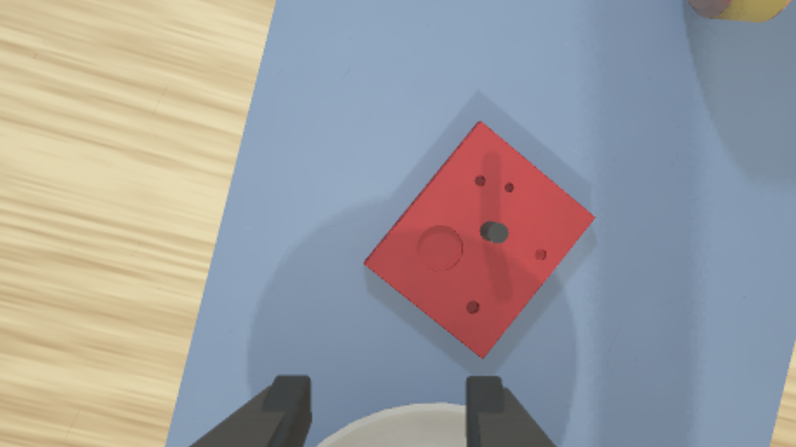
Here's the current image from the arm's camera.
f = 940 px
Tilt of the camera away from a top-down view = 5°
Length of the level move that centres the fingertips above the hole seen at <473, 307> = 6.8 centimeters
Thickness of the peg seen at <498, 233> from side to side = 1.0 centimeters
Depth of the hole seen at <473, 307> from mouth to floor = 0.8 centimeters
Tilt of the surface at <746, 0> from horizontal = 65°
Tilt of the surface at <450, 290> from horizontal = 0°
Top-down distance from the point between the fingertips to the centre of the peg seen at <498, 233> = 7.3 centimeters
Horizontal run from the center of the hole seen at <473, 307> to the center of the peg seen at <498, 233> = 3.8 centimeters
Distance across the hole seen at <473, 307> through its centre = 0.7 centimeters
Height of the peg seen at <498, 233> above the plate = 2.2 centimeters
